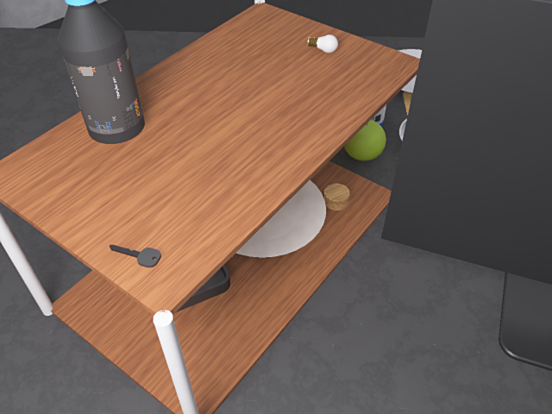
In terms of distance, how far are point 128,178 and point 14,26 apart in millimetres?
2705

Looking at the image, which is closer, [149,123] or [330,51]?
[149,123]

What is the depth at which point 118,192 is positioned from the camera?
56.8 cm

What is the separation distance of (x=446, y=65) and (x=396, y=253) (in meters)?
0.369

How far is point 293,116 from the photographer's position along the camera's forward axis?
2.148 ft

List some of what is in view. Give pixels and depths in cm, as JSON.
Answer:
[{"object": "bulb", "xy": [323, 43], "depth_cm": 73.7}]

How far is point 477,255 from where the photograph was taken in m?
0.726

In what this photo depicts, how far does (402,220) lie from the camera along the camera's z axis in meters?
0.729

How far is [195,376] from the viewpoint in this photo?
0.702m

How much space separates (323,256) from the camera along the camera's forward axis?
835 mm

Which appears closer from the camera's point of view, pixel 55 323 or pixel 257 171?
pixel 257 171

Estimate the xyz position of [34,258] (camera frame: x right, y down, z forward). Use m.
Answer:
(-0.380, 0.080, 0.845)

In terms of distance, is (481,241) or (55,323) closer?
(481,241)

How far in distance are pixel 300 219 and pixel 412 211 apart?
219mm

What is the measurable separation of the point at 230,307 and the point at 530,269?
410 mm

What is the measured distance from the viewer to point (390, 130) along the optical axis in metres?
1.056

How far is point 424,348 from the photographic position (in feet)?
2.419

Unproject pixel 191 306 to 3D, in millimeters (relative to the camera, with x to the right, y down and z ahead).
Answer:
(-121, 143, 774)
